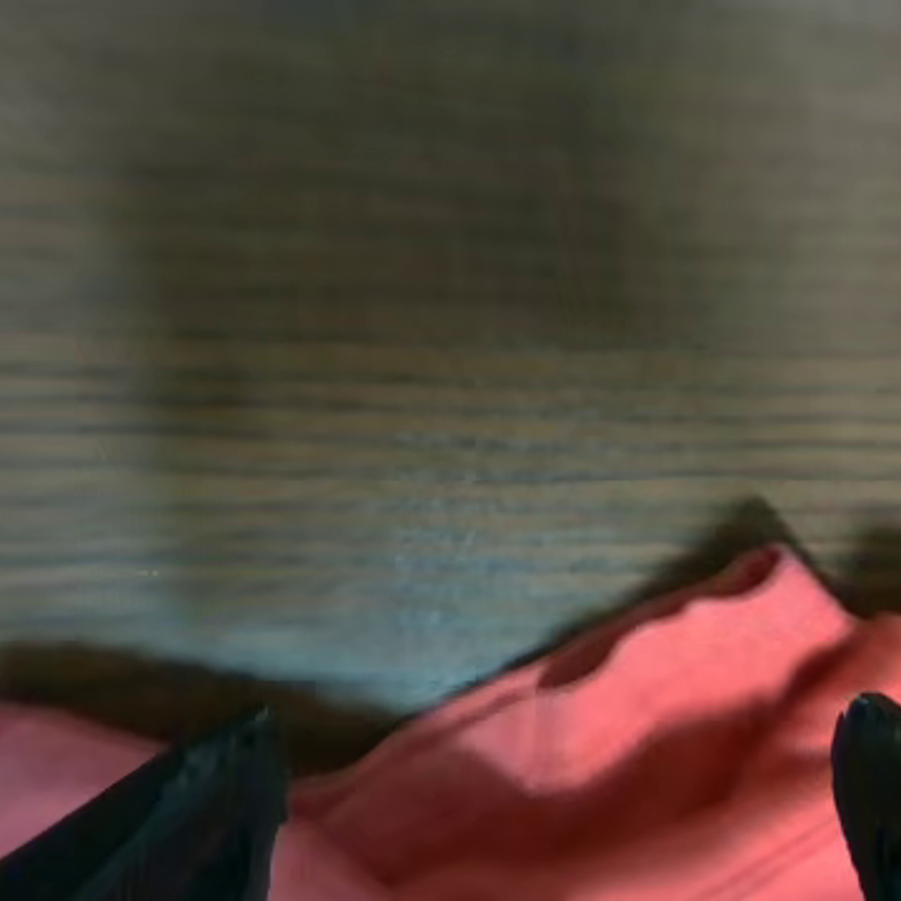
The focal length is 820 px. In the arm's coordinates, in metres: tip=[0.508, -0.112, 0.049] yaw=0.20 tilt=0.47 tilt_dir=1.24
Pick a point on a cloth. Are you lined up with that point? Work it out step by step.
Cloth: at (614, 777)
Where the gripper would land: (482, 621)
Gap right in the image ≈ 0.025 m
Gap up in the image ≈ -0.031 m
Image right, in the arm's axes = (cos(yaw), sin(yaw)) = (cos(0.20), sin(0.20)) = (0.980, 0.199)
Image up, in the arm's axes = (-sin(yaw), cos(yaw)) = (-0.199, 0.980)
Move = gap right × image right + gap up × image up = 0.025 × (0.980, 0.199) + (-0.031) × (-0.199, 0.980) = (0.031, -0.025) m
New position = tip + move = (0.508, -0.112) + (0.031, -0.025) = (0.539, -0.137) m
Distance to move = √(0.031² + (-0.025)²) = 0.040 m
Lined up (within 0.02 m)? 0.040 ≥ 0.02, so no
